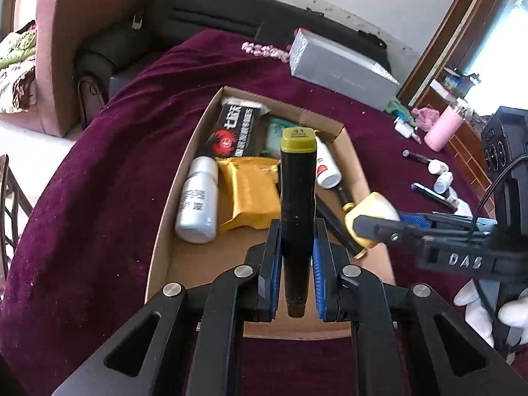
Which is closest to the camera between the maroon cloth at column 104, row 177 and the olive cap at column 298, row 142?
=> olive cap
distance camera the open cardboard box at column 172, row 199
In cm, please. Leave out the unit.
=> 16
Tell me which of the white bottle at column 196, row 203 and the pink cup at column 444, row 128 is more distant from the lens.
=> pink cup
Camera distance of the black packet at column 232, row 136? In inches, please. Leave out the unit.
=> 9
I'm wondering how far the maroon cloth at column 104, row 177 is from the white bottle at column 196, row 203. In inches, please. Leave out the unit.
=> 4
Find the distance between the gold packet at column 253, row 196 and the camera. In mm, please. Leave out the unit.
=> 195
